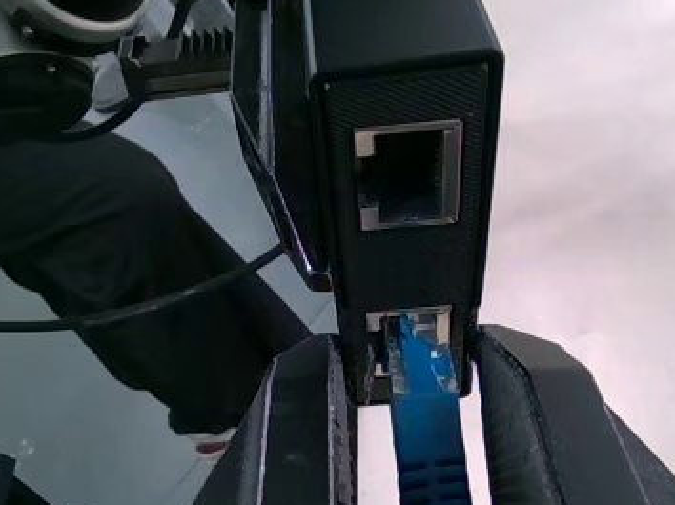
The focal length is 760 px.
From where this photo was taken, how far away is the point at 391,147? Measure in millimetres. Answer in a sentence.
From the viewpoint of this photo, the point at 391,147 is 88 millimetres away.

Let me know the depth of the point at 328,464. Measure in millimetres. Answer in a sentence.
The camera sees the point at 328,464 at a depth of 67 millimetres.

Could you estimate how far the point at 656,399 is from the camera? Measure in millimetres. Answer in a sentence.
The point at 656,399 sits 200 millimetres from the camera.

